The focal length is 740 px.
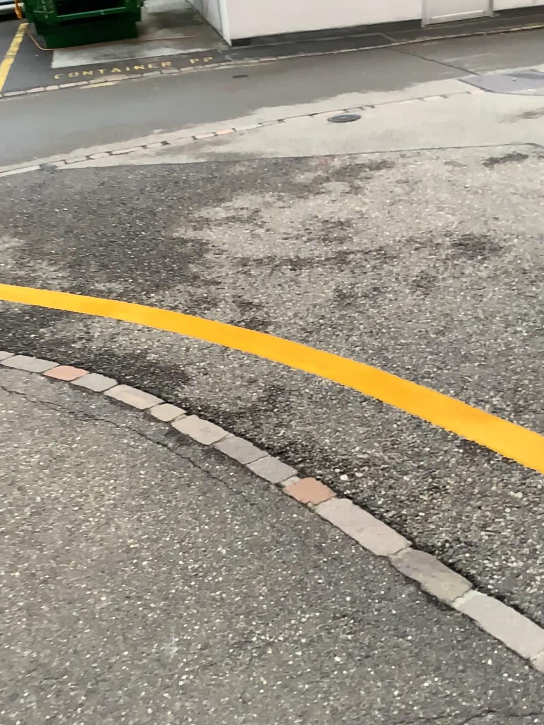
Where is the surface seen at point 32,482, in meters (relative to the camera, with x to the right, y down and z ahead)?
(-0.76, 0.38, 2.36)

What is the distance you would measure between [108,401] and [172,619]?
1090mm

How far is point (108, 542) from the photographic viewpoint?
2092 mm

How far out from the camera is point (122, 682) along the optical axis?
1.70 meters

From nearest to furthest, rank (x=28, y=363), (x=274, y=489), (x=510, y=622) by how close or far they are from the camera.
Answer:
(x=510, y=622)
(x=274, y=489)
(x=28, y=363)

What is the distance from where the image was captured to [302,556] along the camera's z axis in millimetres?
1973

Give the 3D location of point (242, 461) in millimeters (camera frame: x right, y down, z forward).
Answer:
(-93, 314, 2377)

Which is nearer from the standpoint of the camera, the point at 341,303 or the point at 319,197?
the point at 341,303

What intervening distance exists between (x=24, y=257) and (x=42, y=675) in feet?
9.81

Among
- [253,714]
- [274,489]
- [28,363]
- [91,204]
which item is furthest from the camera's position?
[91,204]

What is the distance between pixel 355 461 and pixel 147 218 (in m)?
2.79

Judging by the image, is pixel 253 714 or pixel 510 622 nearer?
pixel 253 714

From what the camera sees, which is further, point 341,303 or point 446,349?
point 341,303

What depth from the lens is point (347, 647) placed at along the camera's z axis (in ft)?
5.61

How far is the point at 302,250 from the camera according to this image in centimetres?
392

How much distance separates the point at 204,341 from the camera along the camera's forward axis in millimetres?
3129

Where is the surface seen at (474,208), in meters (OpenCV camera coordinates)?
(1.16, -0.88, 4.20)

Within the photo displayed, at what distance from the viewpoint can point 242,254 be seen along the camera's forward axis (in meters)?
3.96

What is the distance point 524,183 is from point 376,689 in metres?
3.65

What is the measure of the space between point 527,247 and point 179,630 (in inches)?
104

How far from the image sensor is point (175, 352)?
10.1 feet

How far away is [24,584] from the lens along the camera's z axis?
199 centimetres

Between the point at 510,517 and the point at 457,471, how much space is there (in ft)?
0.78
